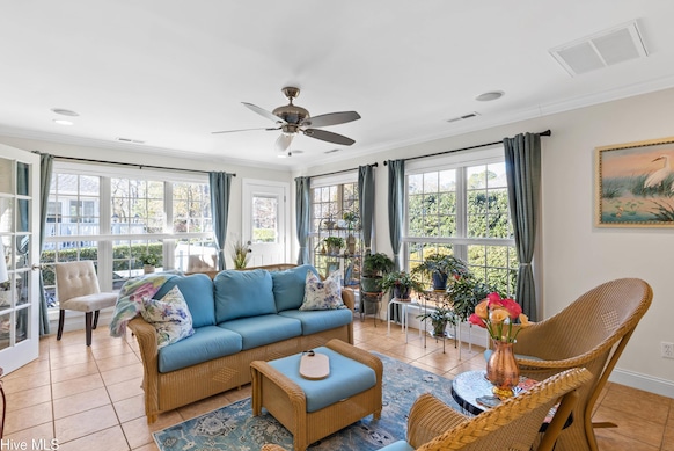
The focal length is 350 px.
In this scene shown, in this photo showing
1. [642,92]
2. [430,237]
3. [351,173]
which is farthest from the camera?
[351,173]

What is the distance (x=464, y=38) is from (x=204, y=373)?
302 cm

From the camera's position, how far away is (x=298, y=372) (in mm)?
2355

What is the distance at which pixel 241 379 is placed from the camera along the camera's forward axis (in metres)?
2.94

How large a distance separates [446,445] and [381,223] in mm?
4367

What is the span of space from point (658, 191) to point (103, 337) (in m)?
5.92

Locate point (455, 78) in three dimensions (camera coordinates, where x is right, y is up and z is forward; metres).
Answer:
(0.95, 1.19, 2.80)

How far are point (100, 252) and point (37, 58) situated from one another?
3152mm

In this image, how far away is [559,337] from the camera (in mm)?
2490

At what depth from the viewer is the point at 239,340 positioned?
287 cm

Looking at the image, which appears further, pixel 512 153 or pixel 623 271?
pixel 512 153

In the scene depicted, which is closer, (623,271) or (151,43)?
(151,43)

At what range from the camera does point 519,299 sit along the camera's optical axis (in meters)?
3.61

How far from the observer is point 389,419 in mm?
2555

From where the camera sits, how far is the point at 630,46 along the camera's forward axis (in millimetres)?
2335

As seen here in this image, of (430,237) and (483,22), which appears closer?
(483,22)

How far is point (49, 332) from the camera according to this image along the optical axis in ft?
13.8

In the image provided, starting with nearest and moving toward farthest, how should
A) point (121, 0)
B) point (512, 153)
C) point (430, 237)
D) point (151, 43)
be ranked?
point (121, 0) → point (151, 43) → point (512, 153) → point (430, 237)

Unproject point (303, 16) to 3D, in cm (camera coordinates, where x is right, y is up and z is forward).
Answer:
(-19, 117, 192)

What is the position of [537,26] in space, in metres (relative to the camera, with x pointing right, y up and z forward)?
(1.19, 1.18, 2.07)

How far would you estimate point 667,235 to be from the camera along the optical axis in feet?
9.63

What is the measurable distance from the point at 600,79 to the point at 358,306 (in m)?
3.94

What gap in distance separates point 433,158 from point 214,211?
139 inches
